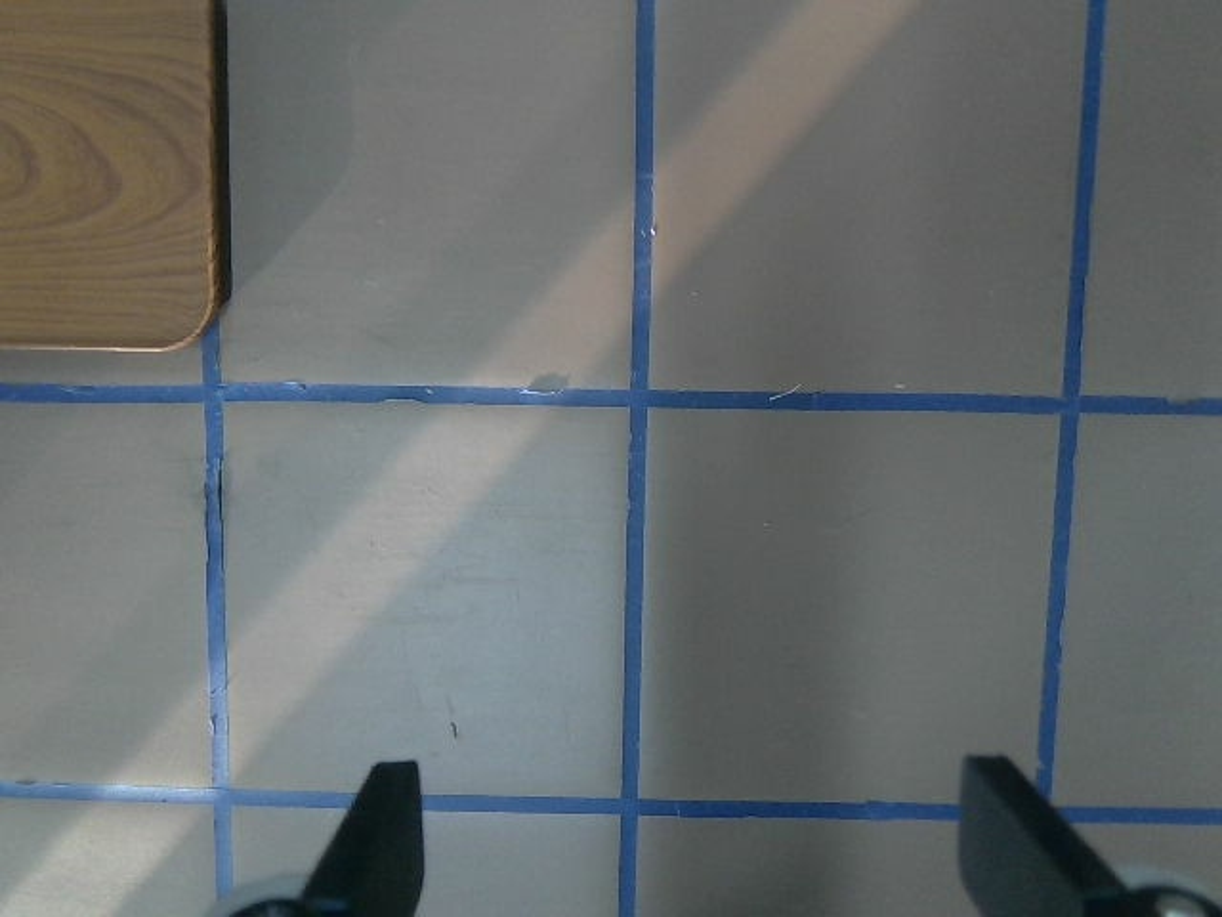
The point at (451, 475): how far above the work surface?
0.0 centimeters
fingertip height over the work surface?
34.3 centimeters
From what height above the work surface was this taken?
49.8 centimeters
